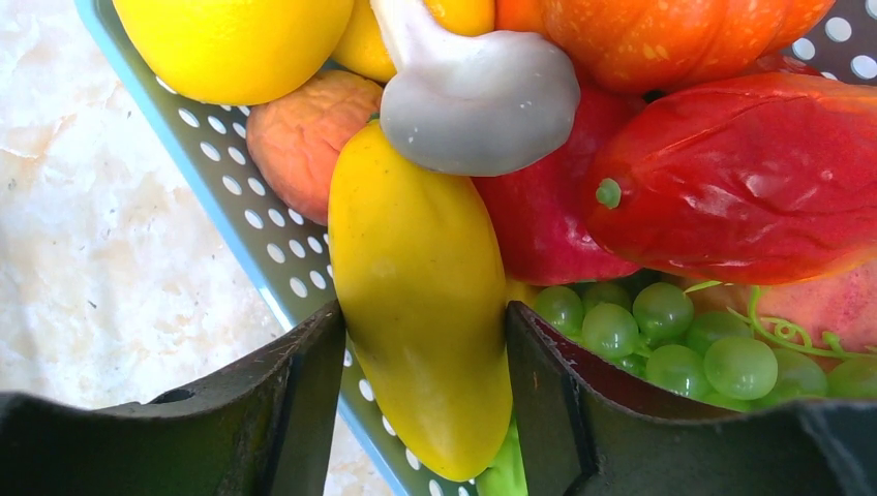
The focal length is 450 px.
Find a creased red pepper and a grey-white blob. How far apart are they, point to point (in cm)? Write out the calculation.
Creased red pepper: at (746, 196), depth ≈ 9.4 cm
Grey-white blob: at (476, 104), depth ≈ 12.6 cm
Offset in the image plane ≈ 6.2 cm
Depth offset = 12.6 - 9.4 = 3.2 cm
Distance = √(offset in the image plane² + depth offset²) = √(6.2² + 3.2²) = 7.0 cm
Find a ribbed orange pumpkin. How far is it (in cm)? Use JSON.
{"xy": [673, 36], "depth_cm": 10.6}
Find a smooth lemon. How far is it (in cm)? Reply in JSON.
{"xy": [233, 41], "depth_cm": 13.2}
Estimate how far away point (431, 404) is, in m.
0.133
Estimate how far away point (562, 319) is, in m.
0.165
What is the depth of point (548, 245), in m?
0.146
